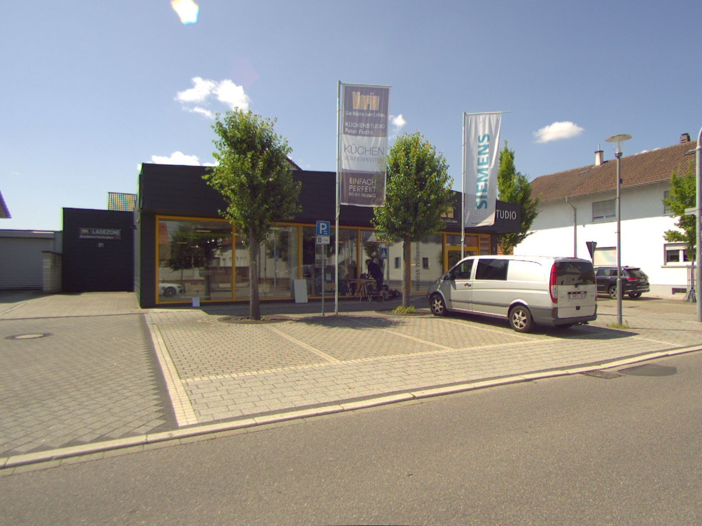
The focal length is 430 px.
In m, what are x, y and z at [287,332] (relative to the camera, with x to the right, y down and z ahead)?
(-1.37, 1.46, 9.51)

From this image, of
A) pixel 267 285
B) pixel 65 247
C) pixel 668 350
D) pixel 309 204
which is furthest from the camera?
pixel 65 247

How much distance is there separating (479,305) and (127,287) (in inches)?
652

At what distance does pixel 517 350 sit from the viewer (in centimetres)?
789

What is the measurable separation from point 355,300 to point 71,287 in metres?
13.7

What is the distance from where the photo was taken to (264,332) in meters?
9.39

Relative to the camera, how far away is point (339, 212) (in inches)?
627

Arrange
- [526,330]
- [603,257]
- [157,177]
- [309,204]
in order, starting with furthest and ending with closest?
[603,257]
[309,204]
[157,177]
[526,330]

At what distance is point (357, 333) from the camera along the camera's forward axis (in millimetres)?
9529

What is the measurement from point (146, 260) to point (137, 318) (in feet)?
12.1

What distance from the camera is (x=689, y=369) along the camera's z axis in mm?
6681

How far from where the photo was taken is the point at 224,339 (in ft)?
28.2

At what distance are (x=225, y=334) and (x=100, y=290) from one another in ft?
40.3

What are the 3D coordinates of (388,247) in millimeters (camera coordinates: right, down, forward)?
(2593, -1016, 29415)

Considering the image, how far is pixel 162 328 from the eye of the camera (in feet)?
31.8

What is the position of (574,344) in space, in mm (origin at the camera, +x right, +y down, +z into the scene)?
(4619, 1618, 8673)

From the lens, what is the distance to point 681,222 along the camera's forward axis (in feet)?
69.5

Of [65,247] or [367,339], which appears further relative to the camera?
[65,247]

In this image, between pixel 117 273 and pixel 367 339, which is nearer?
pixel 367 339

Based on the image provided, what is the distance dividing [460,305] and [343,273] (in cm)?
646

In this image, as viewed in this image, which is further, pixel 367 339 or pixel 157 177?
pixel 157 177

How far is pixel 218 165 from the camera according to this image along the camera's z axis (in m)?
12.1

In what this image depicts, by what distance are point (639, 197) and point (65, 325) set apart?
28.8 meters
